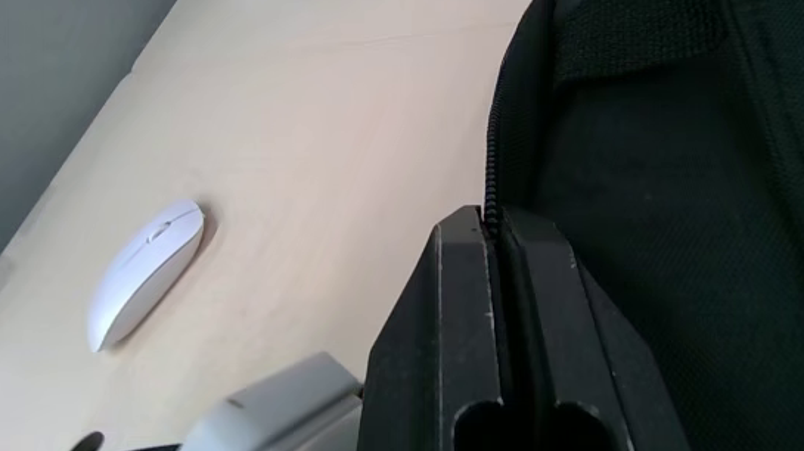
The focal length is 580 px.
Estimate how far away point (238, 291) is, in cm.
29.5
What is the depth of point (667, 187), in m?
0.104
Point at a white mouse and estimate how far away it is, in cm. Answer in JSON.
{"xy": [151, 263], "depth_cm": 33.8}
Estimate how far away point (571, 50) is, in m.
0.127
